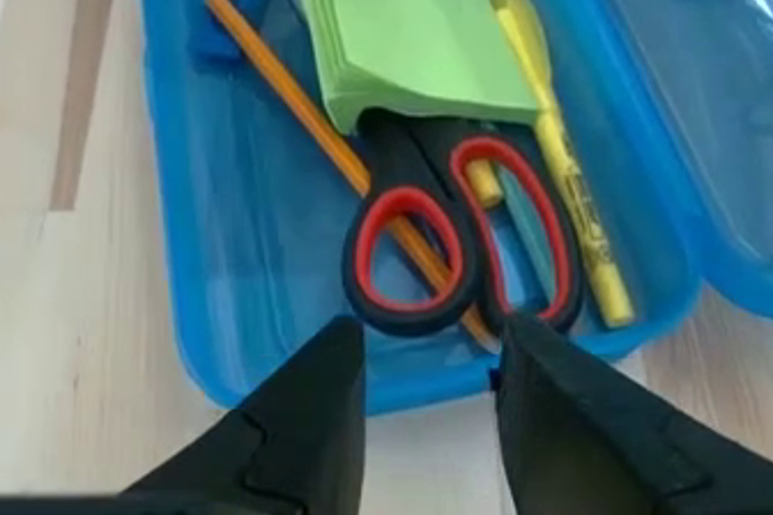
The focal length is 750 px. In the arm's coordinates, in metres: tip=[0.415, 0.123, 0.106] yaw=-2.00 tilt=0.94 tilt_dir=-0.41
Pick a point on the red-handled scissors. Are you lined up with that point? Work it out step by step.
Red-handled scissors: pixel (422, 148)
Where the gripper would land if lowered vertically: (407, 511)
Offset right in the picture ≈ 0.008 m
Offset up in the picture ≈ 0.107 m
Picture right, in the arm's axes = (cos(yaw), sin(yaw)) = (cos(-2.00), sin(-2.00)) = (-0.416, -0.909)
Picture up, in the arm's axes = (-sin(yaw), cos(yaw)) = (0.909, -0.416)
Move = offset right * picture right + offset up * picture up = 0.008 * (-0.416, -0.909) + 0.107 * (0.909, -0.416) = (0.094, -0.052) m
New position = tip + move = (0.415, 0.123) + (0.094, -0.052) = (0.509, 0.071) m
Length of the move = sqrt(0.094^2 + (-0.052)^2) = 0.107 m
Lined up (within 0.02 m)? 0.107 >= 0.02, so no
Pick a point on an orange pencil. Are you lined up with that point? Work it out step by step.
Orange pencil: pixel (339, 150)
Where the gripper would land if lowered vertically: (407, 511)
Offset right in the picture ≈ -0.019 m
Offset up in the picture ≈ 0.112 m
Picture right, in the arm's axes = (cos(yaw), sin(yaw)) = (cos(-2.00), sin(-2.00)) = (-0.416, -0.909)
Picture up, in the arm's axes = (-sin(yaw), cos(yaw)) = (0.909, -0.416)
Move = offset right * picture right + offset up * picture up = -0.019 * (-0.416, -0.909) + 0.112 * (0.909, -0.416) = (0.110, -0.029) m
New position = tip + move = (0.415, 0.123) + (0.110, -0.029) = (0.525, 0.094) m
Length of the move = sqrt(0.110^2 + (-0.029)^2) = 0.114 m
Lined up (within 0.02 m)? 0.114 >= 0.02, so no
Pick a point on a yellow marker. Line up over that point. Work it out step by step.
Yellow marker: pixel (518, 19)
Where the gripper would land if lowered vertically: (407, 511)
Offset right in the picture ≈ 0.046 m
Offset up in the picture ≈ 0.165 m
Picture right, in the arm's axes = (cos(yaw), sin(yaw)) = (cos(-2.00), sin(-2.00)) = (-0.416, -0.909)
Picture up, in the arm's axes = (-sin(yaw), cos(yaw)) = (0.909, -0.416)
Move = offset right * picture right + offset up * picture up = 0.046 * (-0.416, -0.909) + 0.165 * (0.909, -0.416) = (0.131, -0.110) m
New position = tip + move = (0.415, 0.123) + (0.131, -0.110) = (0.546, 0.013) m
Length of the move = sqrt(0.131^2 + (-0.110)^2) = 0.171 m
Lined up before the move (within 0.02 m)? 0.171 >= 0.02, so no
